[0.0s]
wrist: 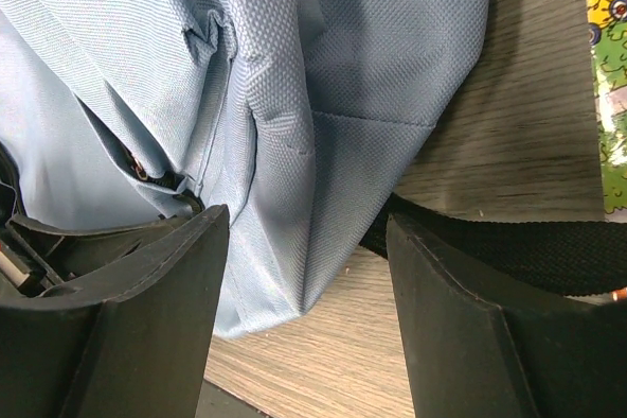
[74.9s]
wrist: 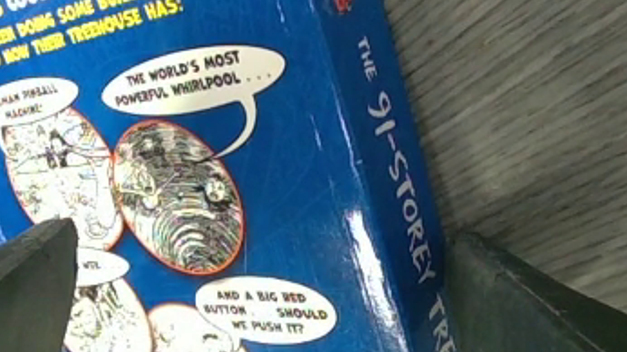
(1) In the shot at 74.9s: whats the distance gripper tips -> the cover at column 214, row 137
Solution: The separation between the fingertips and the cover at column 214, row 137 measures 2.4 centimeters.
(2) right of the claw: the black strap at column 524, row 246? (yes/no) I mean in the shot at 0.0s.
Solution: Yes
